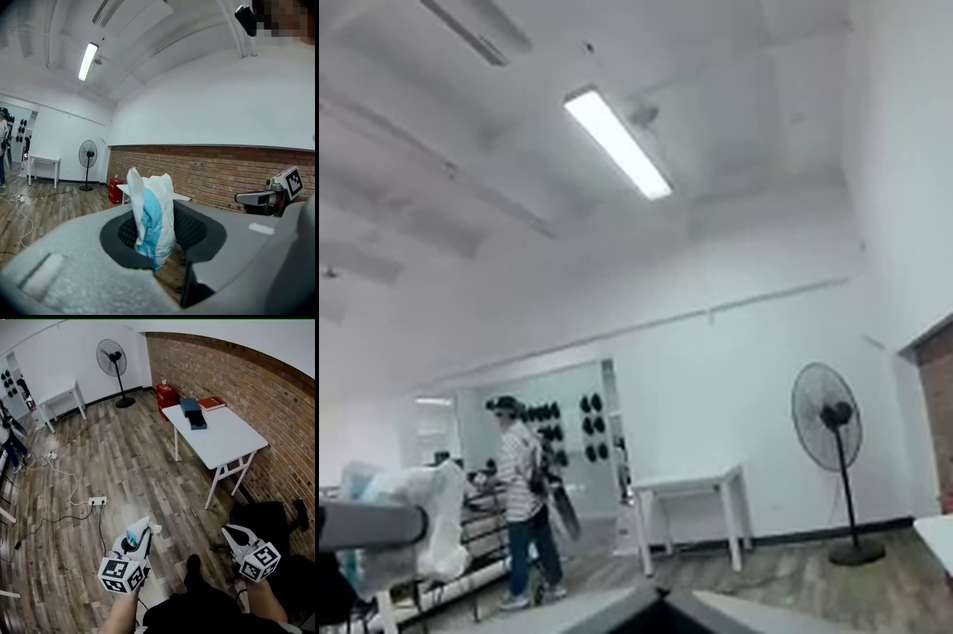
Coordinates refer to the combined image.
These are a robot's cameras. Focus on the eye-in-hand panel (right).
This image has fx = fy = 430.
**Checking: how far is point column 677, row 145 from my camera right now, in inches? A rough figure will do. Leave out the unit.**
128

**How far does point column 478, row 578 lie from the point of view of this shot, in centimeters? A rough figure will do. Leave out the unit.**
307

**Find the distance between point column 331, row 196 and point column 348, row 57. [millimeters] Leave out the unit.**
1575

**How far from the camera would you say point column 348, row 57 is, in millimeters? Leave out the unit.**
2195

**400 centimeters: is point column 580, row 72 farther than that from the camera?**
no

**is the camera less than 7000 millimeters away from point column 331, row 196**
yes

